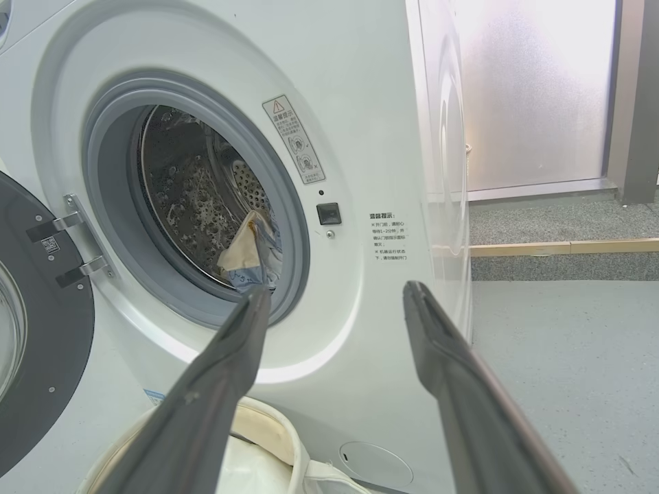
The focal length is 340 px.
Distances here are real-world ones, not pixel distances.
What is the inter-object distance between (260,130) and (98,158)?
9.55 inches

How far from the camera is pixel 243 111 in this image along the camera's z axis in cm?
31.2

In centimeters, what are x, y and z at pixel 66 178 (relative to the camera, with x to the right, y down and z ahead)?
(-36.2, -9.4, 46.0)

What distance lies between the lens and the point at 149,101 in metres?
0.34

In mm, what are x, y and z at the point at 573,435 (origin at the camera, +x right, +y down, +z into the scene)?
(410, 318, 543)

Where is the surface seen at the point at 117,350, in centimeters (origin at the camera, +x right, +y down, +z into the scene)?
(-39.1, 19.1, 62.0)

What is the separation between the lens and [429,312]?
0.288 feet

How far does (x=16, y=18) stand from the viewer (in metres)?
0.34

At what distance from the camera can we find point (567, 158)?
1.08 meters

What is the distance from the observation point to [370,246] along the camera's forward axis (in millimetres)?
306

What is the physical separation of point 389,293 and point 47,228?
0.47 meters

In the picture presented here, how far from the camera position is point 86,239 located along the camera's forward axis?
0.50 m

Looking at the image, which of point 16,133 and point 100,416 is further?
point 100,416

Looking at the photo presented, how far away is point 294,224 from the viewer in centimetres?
34.7

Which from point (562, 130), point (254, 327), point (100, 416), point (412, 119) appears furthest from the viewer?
point (562, 130)

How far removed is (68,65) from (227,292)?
13.64 inches

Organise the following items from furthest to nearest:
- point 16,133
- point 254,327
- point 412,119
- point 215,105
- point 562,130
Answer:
point 562,130 → point 16,133 → point 215,105 → point 412,119 → point 254,327

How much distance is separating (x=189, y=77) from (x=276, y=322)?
293mm

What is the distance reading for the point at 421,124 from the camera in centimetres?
25.4

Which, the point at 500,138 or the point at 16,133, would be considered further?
the point at 500,138

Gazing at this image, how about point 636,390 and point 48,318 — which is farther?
point 636,390

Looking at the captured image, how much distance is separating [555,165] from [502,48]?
1.371ft

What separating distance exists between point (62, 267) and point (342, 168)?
1.442ft
